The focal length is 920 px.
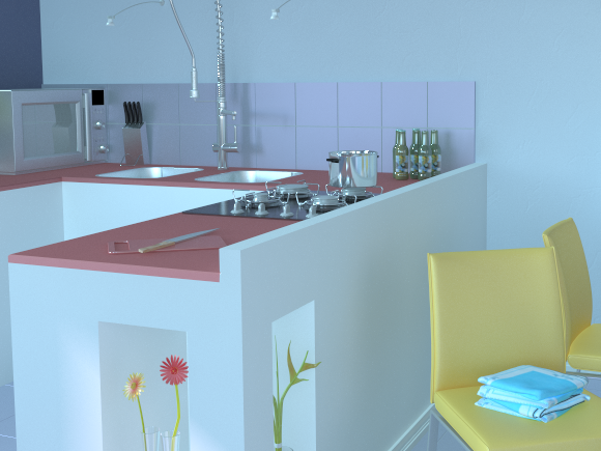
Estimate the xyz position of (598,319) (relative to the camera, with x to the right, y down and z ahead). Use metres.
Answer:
(1.14, 0.36, 3.50)

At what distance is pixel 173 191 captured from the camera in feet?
11.6

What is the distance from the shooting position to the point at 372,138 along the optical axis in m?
3.77

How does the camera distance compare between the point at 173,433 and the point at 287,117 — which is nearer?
the point at 173,433

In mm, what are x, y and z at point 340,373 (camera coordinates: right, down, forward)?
(102, 373, 2343)

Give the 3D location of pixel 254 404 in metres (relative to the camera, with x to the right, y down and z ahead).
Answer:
(-0.09, 0.37, 1.93)

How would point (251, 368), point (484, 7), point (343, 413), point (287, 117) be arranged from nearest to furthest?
point (251, 368)
point (343, 413)
point (484, 7)
point (287, 117)

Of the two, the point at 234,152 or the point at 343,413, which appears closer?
the point at 343,413

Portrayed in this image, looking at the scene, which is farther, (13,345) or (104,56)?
(104,56)

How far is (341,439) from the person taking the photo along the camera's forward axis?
7.79ft

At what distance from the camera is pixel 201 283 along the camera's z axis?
1891 millimetres

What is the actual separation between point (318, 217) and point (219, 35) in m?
1.84

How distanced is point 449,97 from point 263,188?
2.78 feet

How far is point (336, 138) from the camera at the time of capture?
384 cm

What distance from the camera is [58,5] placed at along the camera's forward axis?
4.38 metres

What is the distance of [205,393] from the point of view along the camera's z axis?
193cm

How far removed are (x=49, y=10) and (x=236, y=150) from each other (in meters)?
1.28

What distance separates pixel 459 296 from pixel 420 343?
66cm

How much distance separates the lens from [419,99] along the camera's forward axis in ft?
12.0

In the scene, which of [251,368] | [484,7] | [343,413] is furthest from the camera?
[484,7]

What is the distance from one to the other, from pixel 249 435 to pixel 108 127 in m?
2.70

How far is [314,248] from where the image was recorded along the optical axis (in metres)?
2.16

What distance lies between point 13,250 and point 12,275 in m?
1.50
